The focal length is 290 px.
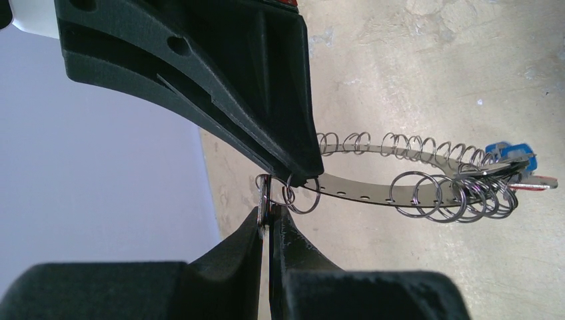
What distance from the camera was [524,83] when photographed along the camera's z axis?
0.860 feet

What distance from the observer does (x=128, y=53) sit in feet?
0.413

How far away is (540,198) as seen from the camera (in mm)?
260

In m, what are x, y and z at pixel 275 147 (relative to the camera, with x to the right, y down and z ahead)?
(-0.005, -0.006, 0.123)

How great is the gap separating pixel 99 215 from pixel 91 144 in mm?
157

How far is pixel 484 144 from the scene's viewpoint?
28.9 centimetres

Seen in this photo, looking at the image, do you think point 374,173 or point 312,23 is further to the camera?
point 312,23

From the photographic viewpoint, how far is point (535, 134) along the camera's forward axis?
25.9 centimetres

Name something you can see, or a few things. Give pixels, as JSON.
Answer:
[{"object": "keyring", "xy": [372, 189]}]

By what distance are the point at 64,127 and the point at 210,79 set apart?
2.132 feet

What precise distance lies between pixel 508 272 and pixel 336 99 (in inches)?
11.25

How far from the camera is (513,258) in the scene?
0.912 ft

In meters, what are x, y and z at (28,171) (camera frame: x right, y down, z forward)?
(-0.492, 0.016, 0.538)

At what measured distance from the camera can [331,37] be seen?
1.374 feet

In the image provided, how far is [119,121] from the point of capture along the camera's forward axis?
2.197ft

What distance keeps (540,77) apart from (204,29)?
29.6cm

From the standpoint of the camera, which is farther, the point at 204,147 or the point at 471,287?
the point at 204,147

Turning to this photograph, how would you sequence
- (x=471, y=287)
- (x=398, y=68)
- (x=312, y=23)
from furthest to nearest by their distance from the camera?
(x=312, y=23) → (x=398, y=68) → (x=471, y=287)
